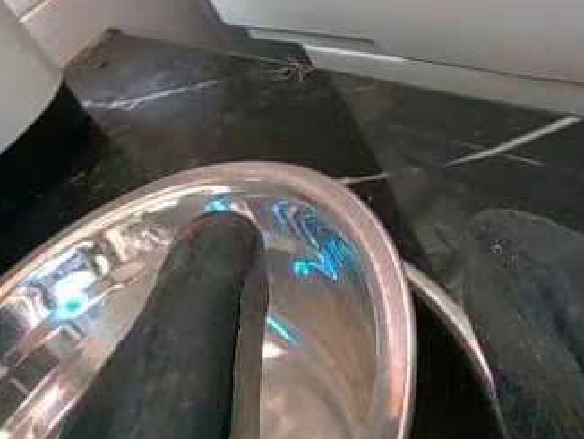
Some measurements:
> Say which is nearer to the lens: pixel <149, 328> or pixel <522, 113>.
(1) pixel <522, 113>
(2) pixel <149, 328>
(2)
> Say which is nearer to the lens: pixel <49, 17> or pixel <29, 239>.
(1) pixel <49, 17>
(2) pixel <29, 239>
(2)
> Say which is nearer to the lens: pixel <575, 362> or pixel <450, 194>.
(1) pixel <575, 362>
(2) pixel <450, 194>
(1)
> Judge whether pixel <160, 327> lies more than 20 centimeters away from the camera.
(1) No
(2) Yes
(1)
> How far is pixel <575, 362> away from pixel <49, 17>?
(1) 104.7 centimeters
(2) 52.9 centimeters
(2)
> Estimate, in the real 3D scene, the distance from pixel <29, 239> to pixel <450, 194>.
(1) 21.2 centimeters
(2) 13.4 centimeters
(3) 33.3 centimeters
(1)
